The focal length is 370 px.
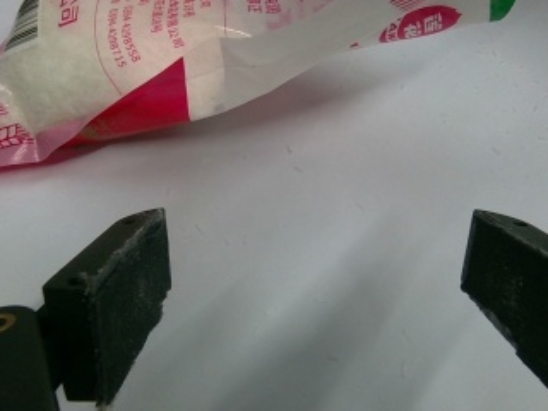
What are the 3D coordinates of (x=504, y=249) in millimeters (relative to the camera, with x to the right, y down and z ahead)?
(51, 10, 80)

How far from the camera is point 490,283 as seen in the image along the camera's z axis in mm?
84

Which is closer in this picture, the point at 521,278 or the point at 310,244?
the point at 521,278

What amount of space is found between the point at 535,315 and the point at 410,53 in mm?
188

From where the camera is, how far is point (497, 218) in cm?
8.6

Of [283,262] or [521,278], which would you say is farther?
[283,262]

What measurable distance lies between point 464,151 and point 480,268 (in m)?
0.12

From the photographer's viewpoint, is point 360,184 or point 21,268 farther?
point 360,184

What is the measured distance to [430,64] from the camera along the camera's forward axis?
218 mm

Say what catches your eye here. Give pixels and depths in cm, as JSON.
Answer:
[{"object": "bag", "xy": [178, 59], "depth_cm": 11.7}]

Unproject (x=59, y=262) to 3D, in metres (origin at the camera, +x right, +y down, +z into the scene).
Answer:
(-0.074, 0.020, 0.130)

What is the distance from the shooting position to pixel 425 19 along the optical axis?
0.467 ft

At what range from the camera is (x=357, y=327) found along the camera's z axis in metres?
0.13

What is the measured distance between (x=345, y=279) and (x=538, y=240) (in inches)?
2.90

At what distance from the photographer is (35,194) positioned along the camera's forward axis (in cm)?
14.1

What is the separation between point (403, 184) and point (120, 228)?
0.13m

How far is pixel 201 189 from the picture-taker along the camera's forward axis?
152mm

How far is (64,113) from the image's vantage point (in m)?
0.13
